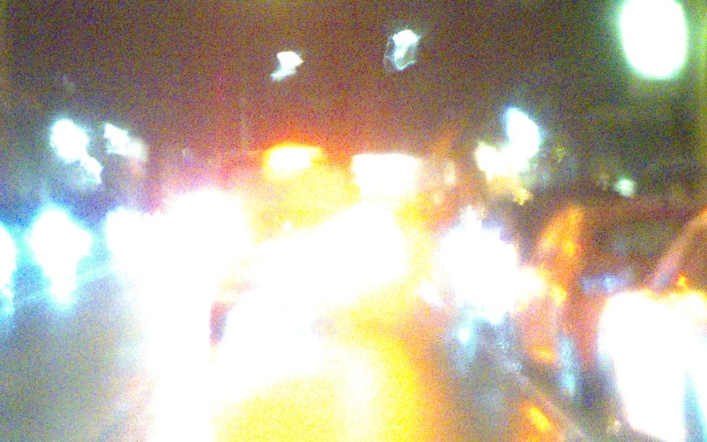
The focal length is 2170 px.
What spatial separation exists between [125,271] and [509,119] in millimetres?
20923

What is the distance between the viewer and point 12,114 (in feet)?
202

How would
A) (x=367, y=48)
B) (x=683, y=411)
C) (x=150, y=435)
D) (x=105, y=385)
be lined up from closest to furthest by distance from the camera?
1. (x=683, y=411)
2. (x=150, y=435)
3. (x=105, y=385)
4. (x=367, y=48)

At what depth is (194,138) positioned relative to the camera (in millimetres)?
65265

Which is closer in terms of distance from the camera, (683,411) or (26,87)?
(683,411)

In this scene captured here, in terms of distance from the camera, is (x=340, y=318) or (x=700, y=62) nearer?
(x=340, y=318)

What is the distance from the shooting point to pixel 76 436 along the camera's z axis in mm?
14164

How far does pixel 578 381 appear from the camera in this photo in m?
15.7

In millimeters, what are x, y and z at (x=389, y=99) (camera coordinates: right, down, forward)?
(1280, -4259, 76834)

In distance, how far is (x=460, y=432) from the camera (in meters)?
14.2

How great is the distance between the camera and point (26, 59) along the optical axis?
209 feet

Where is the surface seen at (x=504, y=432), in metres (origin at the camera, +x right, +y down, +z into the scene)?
(0.99, 1.38, 14.21)

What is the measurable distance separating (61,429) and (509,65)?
53.3 metres

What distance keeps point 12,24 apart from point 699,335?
172ft

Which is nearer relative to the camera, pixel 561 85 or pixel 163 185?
pixel 561 85

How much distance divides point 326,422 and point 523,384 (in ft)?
12.6

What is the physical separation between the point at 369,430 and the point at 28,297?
16.9 metres

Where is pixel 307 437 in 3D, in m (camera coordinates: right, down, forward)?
(-0.30, 1.41, 14.19)

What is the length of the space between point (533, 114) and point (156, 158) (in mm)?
11849

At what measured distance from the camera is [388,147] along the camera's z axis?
7691 cm

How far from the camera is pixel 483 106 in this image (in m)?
67.8

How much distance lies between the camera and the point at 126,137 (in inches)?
2571

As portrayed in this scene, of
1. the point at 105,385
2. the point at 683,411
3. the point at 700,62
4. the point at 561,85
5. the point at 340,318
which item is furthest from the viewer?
the point at 561,85
